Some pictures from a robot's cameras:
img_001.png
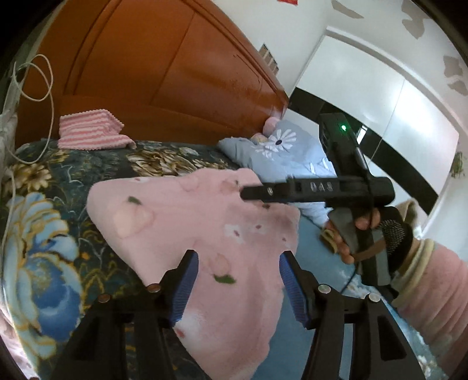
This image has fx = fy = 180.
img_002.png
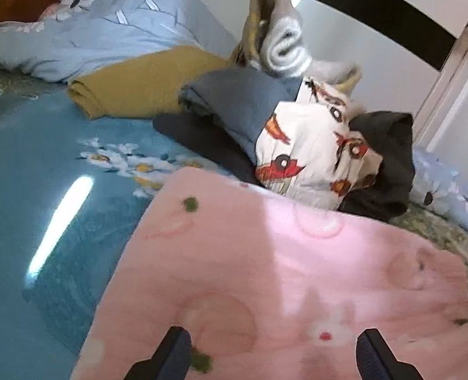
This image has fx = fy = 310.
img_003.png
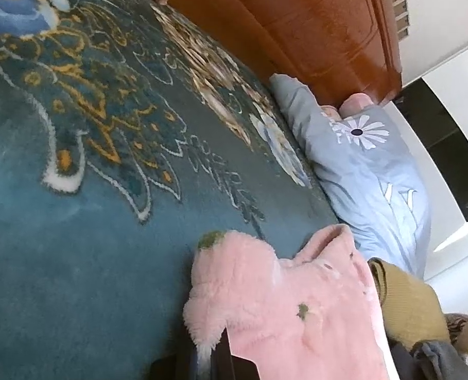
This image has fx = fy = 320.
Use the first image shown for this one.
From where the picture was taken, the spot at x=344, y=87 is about 1.32 metres away.
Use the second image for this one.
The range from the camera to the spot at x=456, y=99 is 2.73 metres.
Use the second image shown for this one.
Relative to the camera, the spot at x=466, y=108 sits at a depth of 2.55 metres.
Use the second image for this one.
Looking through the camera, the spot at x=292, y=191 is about 0.36 metres away.
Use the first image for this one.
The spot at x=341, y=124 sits 0.15 metres from the camera.
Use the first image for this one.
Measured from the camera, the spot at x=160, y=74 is 0.40 metres away.
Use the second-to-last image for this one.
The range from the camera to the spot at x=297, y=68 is 0.48 metres.
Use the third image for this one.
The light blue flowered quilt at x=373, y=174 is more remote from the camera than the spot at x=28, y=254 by 0.88 metres.
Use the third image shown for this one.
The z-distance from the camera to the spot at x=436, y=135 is 1.63 metres.
